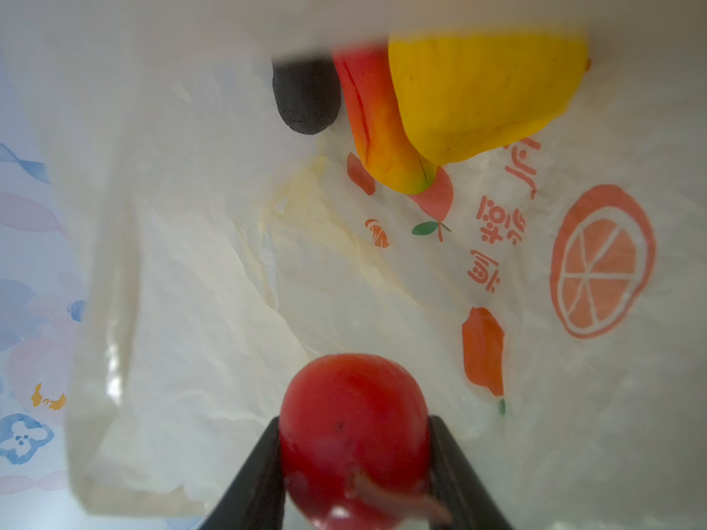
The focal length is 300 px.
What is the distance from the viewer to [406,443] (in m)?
0.075

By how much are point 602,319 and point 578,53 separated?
0.093m

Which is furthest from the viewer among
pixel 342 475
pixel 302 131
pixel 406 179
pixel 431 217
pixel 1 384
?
pixel 1 384

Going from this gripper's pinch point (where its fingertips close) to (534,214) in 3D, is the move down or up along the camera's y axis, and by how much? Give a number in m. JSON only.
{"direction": "up", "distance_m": 0.078}

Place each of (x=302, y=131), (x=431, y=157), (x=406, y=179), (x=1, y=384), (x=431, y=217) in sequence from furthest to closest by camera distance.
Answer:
(x=1, y=384) → (x=302, y=131) → (x=431, y=217) → (x=406, y=179) → (x=431, y=157)

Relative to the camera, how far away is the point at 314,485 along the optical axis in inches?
2.80

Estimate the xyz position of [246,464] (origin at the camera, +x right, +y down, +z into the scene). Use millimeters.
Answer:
(-26, 46, 73)

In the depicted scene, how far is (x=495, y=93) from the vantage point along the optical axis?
112mm

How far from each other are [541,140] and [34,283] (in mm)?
604

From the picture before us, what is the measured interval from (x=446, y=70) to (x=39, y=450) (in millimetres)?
639

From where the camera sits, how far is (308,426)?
0.075 m

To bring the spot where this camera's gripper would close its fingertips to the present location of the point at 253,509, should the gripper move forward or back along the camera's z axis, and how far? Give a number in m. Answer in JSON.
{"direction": "back", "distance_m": 0.032}

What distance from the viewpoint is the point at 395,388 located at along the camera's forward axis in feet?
0.266

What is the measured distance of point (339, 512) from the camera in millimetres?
69

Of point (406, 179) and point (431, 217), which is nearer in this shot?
point (406, 179)

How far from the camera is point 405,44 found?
12.2cm

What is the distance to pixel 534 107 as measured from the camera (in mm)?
116

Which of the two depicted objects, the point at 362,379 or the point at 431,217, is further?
the point at 431,217

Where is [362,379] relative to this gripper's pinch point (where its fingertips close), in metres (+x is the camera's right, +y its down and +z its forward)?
(0.003, -0.022, -0.014)

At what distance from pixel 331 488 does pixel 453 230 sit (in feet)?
0.625

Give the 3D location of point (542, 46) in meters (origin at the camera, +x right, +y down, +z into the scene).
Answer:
(0.067, -0.072, 0.104)

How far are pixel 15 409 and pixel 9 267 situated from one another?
180mm

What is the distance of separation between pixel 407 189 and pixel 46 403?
22.06 inches

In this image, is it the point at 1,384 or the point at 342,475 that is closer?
the point at 342,475

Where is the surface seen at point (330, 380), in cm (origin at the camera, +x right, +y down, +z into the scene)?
(-0.6, 3.0, 8.2)

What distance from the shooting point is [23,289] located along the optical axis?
0.407 m

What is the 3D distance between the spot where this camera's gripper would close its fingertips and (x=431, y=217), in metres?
0.180
